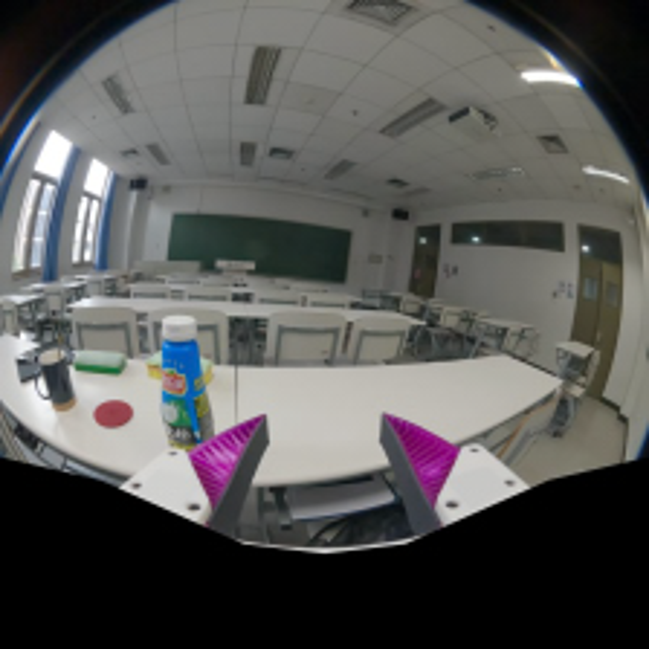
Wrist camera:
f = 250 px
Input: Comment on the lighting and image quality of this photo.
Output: The fisheye view is evenly lit by windows and ceiling lights, but it is somewhat soft and low in resolution.
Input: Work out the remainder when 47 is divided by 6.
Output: 5
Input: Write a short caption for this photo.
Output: Robot gripper at a classroom table
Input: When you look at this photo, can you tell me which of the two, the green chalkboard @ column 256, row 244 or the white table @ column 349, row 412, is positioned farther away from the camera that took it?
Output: the green chalkboard
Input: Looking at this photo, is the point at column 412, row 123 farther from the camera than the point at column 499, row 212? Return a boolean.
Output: false
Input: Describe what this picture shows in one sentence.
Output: A gripper with two purple-lined fingers faces a white table holding a blue bottle, a dark mug, a red disc and a green item, in a classroom with rows of desks and a chalkboard.
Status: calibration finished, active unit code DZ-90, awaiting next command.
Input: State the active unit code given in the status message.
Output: DZ-90
